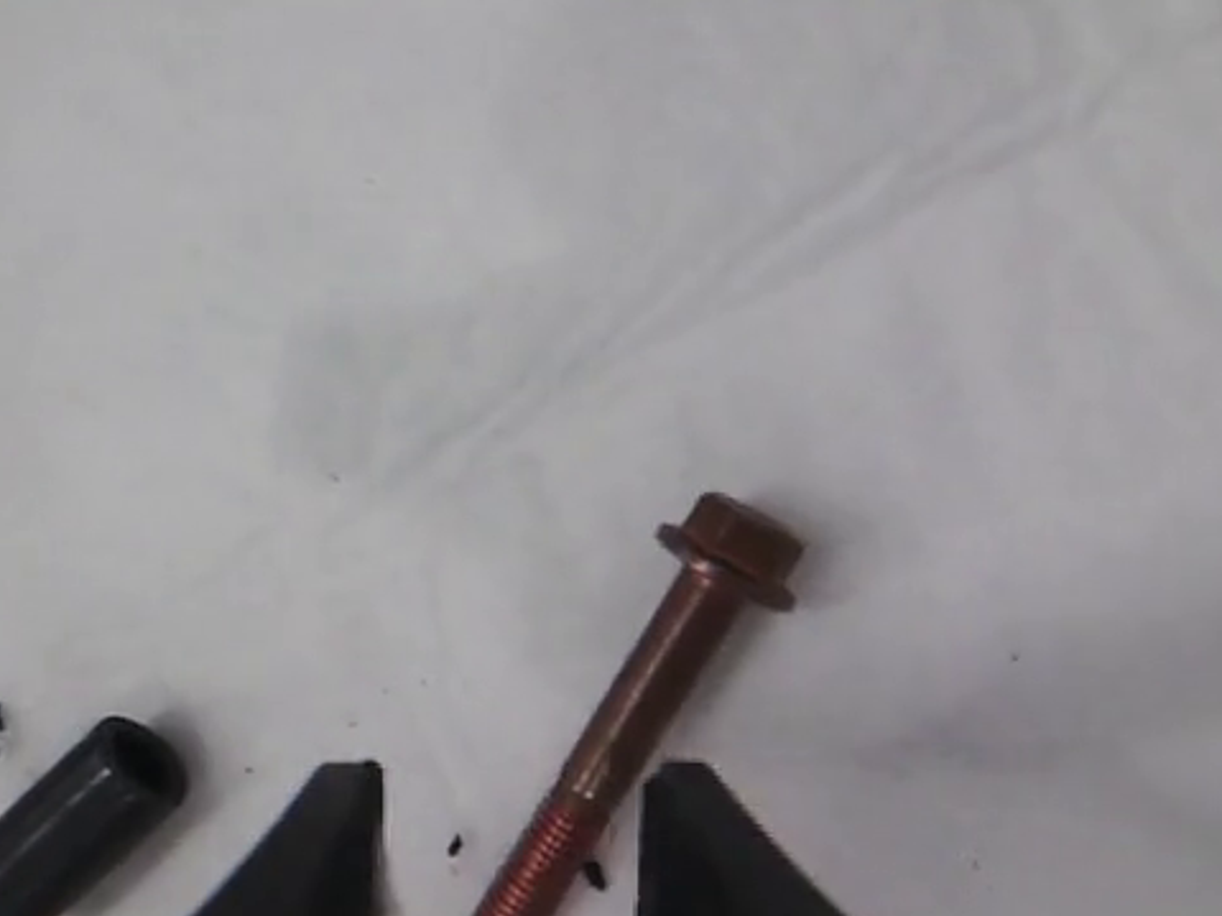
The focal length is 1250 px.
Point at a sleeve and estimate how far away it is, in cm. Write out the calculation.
Pixel: (67, 827)
Edges: (28, 792), (106, 873)
Apparent size = √((106 − 28)² + (873 − 792)²) = 112 px
True size ≈ 1.6 cm
Distance from the camera = focal length × true size ÷ apparent size = 1250 × 1.6 ÷ 112 = 17.9 cm
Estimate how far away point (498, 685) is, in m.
0.179
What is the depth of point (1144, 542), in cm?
16.0
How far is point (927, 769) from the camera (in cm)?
16.4
